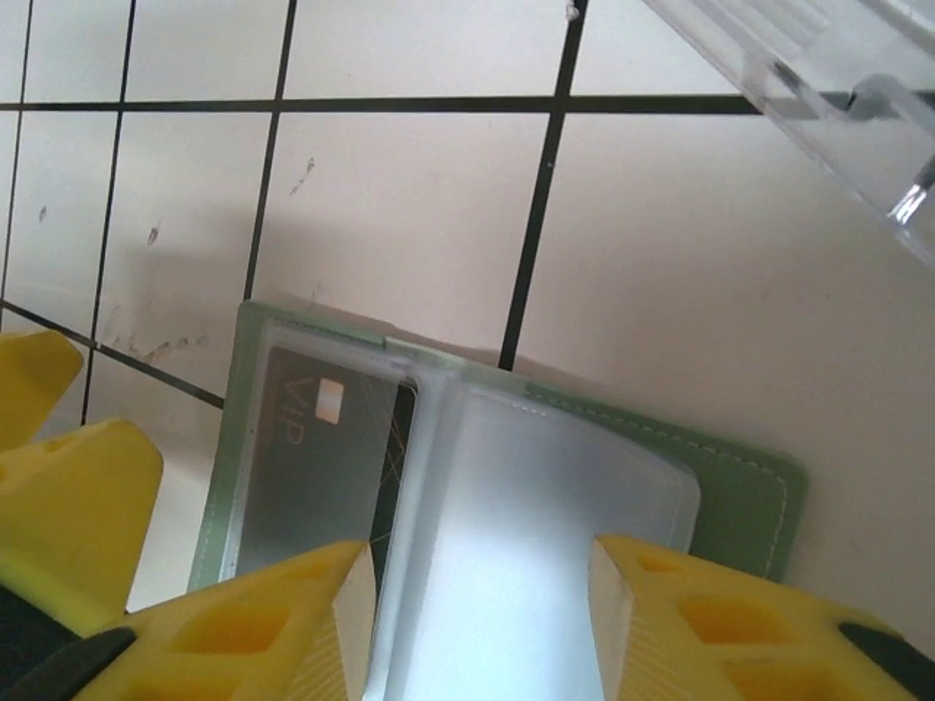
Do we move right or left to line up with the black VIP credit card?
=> left
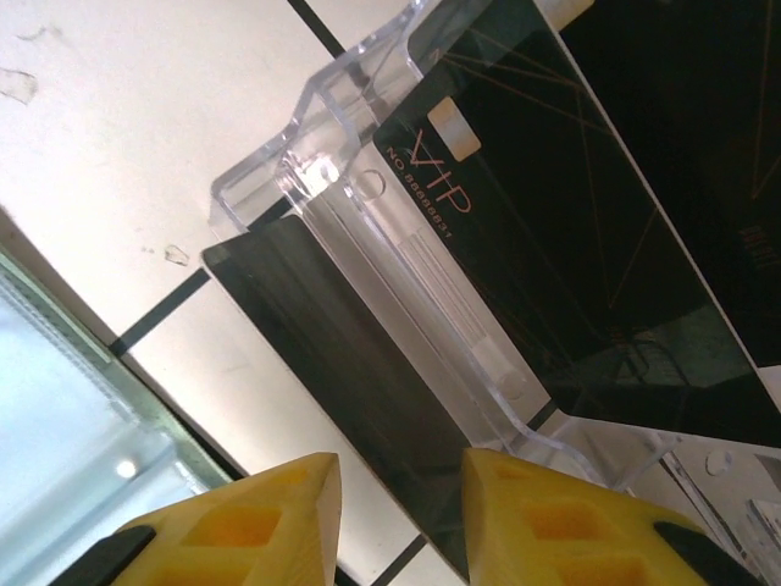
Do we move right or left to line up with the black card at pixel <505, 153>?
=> right
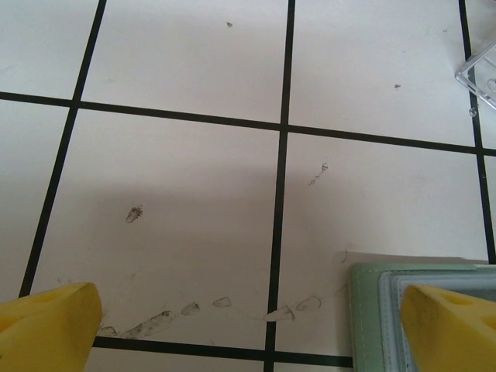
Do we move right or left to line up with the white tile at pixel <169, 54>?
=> left
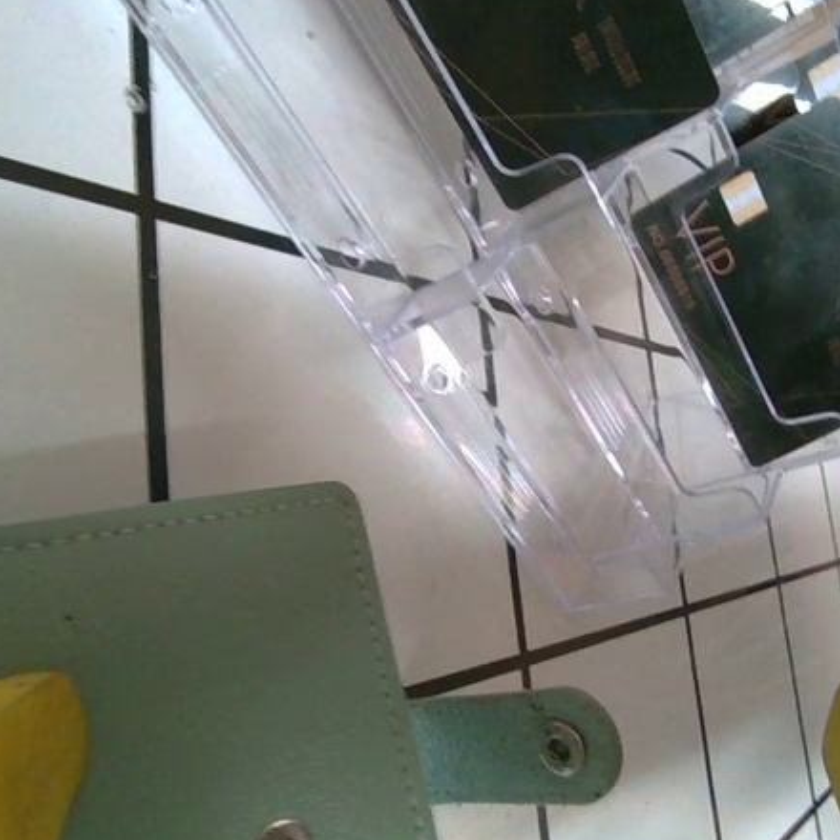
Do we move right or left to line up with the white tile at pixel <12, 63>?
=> left
